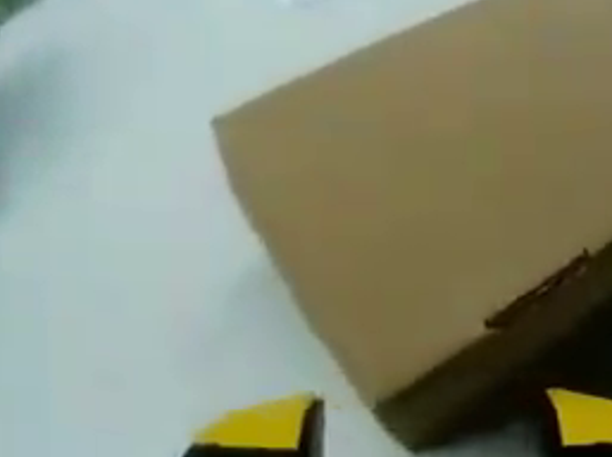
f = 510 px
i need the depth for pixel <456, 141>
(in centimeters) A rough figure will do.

~18 cm

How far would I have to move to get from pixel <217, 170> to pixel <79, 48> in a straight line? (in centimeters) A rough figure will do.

~39 cm

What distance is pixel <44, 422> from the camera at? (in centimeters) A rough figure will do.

~26 cm

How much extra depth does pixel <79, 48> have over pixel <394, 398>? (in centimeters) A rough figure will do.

~46 cm

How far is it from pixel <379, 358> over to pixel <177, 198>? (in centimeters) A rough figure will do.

~24 cm

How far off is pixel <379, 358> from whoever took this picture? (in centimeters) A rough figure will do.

~14 cm

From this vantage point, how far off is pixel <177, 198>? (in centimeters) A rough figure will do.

~35 cm

